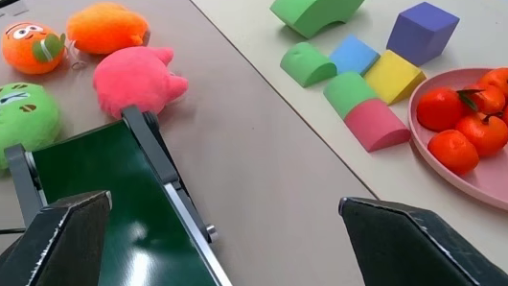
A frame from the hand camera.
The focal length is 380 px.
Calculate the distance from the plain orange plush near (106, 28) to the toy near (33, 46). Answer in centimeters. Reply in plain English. From the plain orange plush near (106, 28) to the toy near (33, 46) it is 8.7 cm.
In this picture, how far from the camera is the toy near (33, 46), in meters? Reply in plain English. Relative to the camera, the toy near (33, 46) sits at a depth of 0.428 m.
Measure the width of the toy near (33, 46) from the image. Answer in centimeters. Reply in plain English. The physical width of the toy near (33, 46) comes out to 7.5 cm.
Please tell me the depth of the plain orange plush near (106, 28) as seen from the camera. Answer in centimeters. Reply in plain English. Relative to the camera, the plain orange plush near (106, 28) sits at a depth of 45.3 cm.
